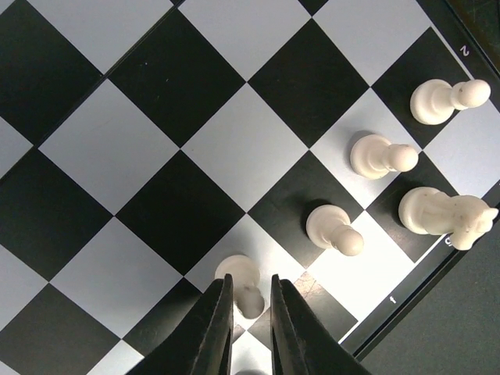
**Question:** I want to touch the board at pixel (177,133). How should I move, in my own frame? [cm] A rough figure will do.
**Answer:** left 3 centimeters, up 4 centimeters and forward 3 centimeters

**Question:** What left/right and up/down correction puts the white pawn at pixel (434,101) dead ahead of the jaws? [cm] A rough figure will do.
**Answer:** right 6 centimeters and up 5 centimeters

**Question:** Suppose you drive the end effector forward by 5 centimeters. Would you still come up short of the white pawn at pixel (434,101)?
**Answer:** no

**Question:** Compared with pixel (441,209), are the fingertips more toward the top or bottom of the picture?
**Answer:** bottom

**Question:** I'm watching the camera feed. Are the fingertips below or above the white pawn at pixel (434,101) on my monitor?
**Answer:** below

